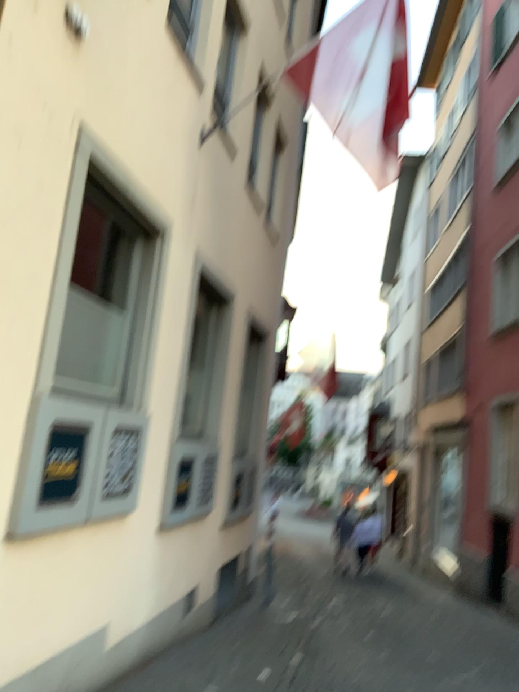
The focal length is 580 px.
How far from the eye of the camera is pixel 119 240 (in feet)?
14.1

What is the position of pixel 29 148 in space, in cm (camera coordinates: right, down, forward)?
(-110, -91, 277)

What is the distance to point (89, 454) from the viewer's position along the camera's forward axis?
3441mm

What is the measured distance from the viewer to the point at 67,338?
11.2 feet

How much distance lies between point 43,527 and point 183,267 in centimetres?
239

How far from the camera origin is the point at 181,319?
15.7ft

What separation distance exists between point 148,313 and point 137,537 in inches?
66.7

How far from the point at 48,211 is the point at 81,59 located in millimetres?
906

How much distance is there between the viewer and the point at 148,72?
4023 mm

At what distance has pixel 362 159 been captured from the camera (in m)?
4.79

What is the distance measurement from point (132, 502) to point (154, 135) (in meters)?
2.66

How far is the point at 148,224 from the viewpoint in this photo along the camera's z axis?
4301mm

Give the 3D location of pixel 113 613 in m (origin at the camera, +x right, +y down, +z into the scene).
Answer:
(-1.02, 1.93, 4.06)

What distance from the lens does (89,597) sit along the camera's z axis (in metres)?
3.68

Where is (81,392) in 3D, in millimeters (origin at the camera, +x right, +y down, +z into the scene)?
(-1038, 313, 3387)

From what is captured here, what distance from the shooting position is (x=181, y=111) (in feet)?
15.3

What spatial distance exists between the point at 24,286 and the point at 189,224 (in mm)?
2265

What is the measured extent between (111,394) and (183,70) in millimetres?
2728
